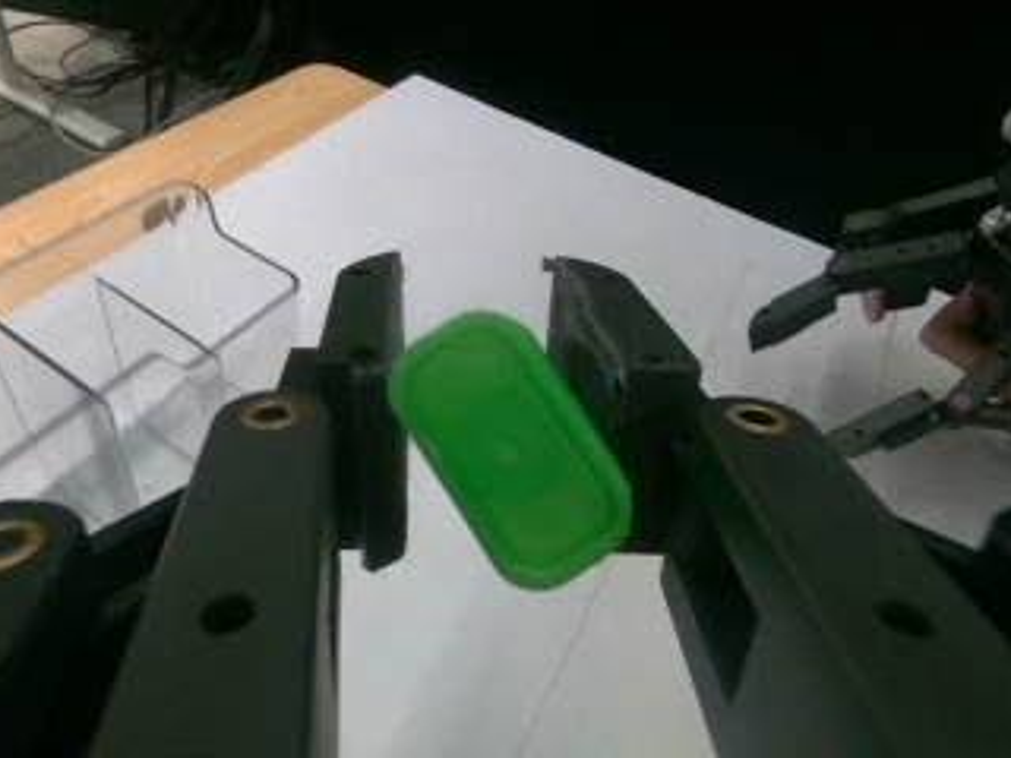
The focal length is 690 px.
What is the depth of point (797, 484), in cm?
6.7
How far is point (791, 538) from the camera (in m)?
0.06
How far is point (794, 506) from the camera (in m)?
0.06
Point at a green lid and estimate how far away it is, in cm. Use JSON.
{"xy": [510, 453], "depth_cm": 8.0}
